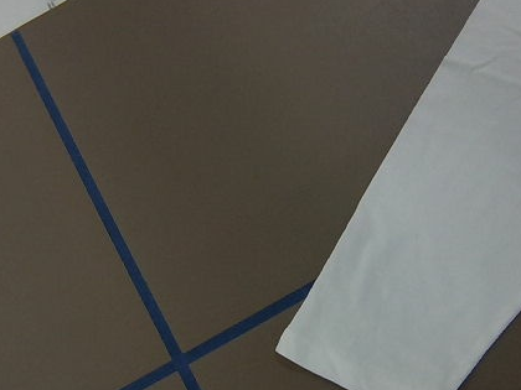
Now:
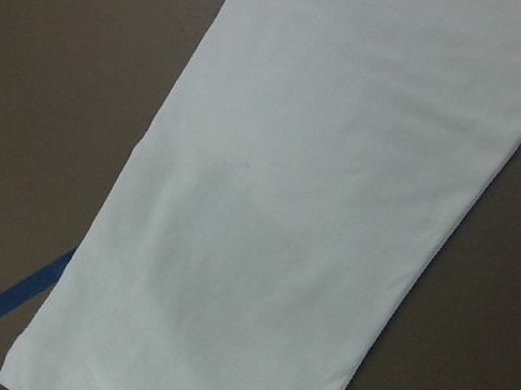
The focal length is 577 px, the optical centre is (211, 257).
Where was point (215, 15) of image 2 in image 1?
[397, 134]
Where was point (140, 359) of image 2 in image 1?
[354, 345]
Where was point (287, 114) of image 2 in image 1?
[443, 203]
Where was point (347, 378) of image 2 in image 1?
[473, 365]
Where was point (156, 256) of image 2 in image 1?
[362, 288]
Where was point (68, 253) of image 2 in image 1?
[309, 283]
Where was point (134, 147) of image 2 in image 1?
[348, 220]
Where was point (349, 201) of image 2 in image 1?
[480, 261]
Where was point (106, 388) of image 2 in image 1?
[335, 359]
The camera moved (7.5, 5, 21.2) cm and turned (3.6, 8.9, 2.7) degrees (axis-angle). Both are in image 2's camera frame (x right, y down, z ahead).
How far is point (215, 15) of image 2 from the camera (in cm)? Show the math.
Match in image 1: (397, 134)
Lens distortion: small
Without the rotation = (397, 134) rotated by (-3.6, -8.9, -2.7) degrees = (296, 169)
Parallax in y = 169 - 15 = 154 px
Pixels from centre = 169 - 257 = -88 px
Depth = (focal length * move down - pixels from centre * move ahead) / parallax = (577 * 5 - (-88) * 21.2) / 154 = (2885 - (-1865.6)) / 154 = 4750.6 / 154 = 30.8 cm
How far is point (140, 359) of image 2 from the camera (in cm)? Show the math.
Match in image 1: (354, 345)
Lens distortion: small
Without the rotation = (354, 345) rotated by (-3.6, -8.9, -2.7) degrees = (267, 375)
Parallax in x = 267 - 140 = 127 px
Pixels from centre = 267 - 211 = 56 px
Depth = (focal length * move right - pixels from centre * move ahead) / parallax = (577 * 7.5 - 56 * 21.2) / 127 = (4327.5 - 1187.2) / 127 = 3140.3 / 127 = 24.7 cm
